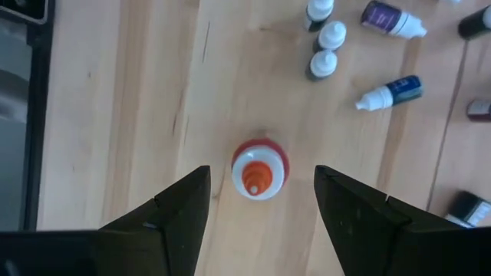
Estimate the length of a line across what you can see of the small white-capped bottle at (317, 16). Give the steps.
Real size ≈ 1.7 cm
Endpoints: (305, 16), (329, 16)
Apparent size = 329 - 305 = 24 px
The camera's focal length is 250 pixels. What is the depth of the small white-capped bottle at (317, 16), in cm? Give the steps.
Depth = focal length × real size / apparent size = 250 × 1.7 / 24 = 17.7 cm
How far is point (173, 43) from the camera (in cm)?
22.5
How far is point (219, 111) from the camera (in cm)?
22.5
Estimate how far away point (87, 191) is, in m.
0.247
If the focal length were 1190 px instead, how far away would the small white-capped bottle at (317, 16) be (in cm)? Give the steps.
Depth = focal length × real size / apparent size = 1190 × 1.7 / 24 = 84.3 cm
